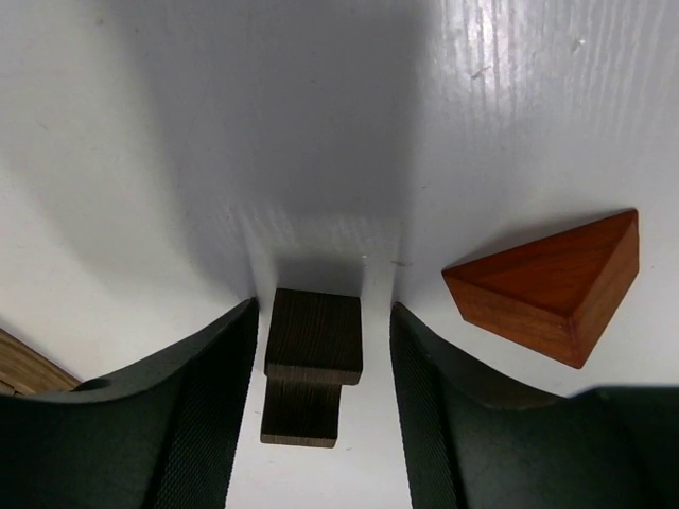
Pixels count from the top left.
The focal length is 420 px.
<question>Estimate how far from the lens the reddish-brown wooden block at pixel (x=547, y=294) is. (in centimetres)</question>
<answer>11.4</answer>
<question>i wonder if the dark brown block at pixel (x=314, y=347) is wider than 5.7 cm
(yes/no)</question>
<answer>No</answer>
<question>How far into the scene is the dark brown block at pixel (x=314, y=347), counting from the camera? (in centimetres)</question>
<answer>12.9</answer>
